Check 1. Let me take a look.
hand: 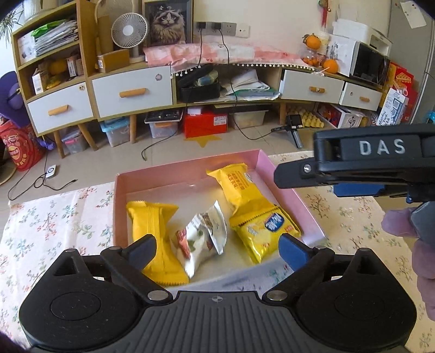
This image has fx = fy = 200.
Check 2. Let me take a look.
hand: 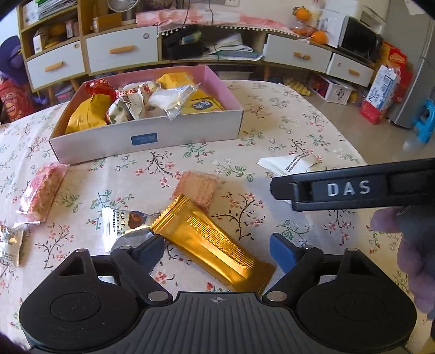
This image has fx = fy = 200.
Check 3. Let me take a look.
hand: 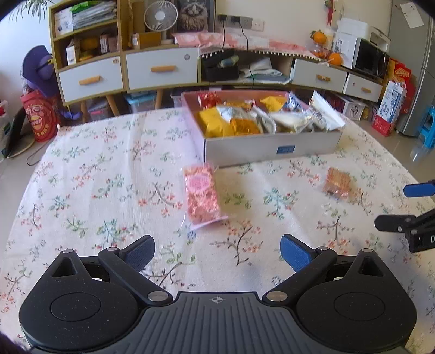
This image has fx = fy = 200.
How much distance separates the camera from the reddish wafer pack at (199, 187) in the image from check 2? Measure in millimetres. I'd estimate 189 mm.
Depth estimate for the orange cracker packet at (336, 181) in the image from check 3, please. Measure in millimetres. Roughly 246 mm from the viewpoint.
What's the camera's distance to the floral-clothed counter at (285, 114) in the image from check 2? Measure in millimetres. Close to 345 mm.
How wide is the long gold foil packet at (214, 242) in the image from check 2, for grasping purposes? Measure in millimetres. Just about 33 mm.
